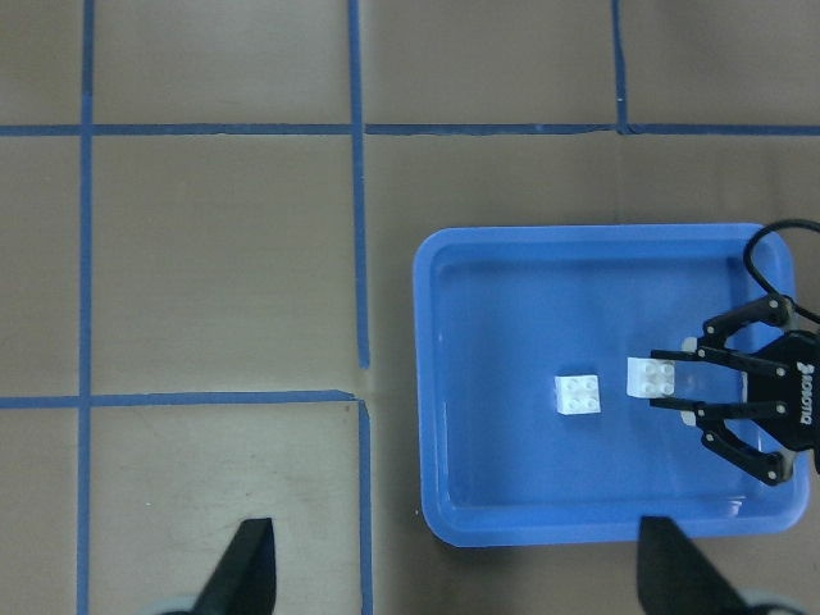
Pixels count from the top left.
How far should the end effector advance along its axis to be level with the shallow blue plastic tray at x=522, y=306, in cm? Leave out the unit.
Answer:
38.0
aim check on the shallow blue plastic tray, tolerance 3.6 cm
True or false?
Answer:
false
